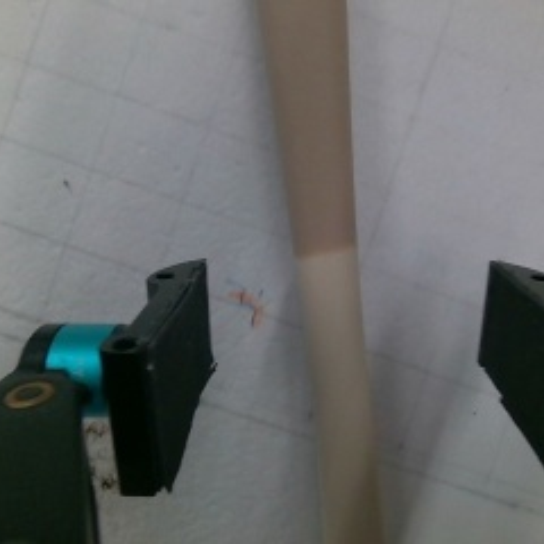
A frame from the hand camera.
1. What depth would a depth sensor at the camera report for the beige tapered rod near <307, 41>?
11.6 cm
